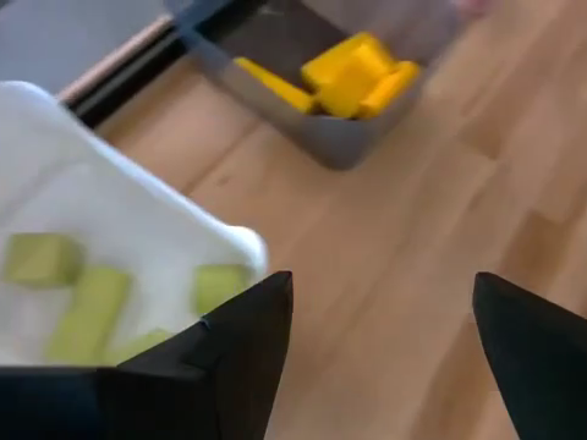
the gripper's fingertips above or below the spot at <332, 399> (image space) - above
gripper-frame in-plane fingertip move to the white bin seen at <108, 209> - 0.187 meters to the left; 0.032 meters down
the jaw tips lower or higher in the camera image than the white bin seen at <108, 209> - lower
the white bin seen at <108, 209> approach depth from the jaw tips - 0.171 meters
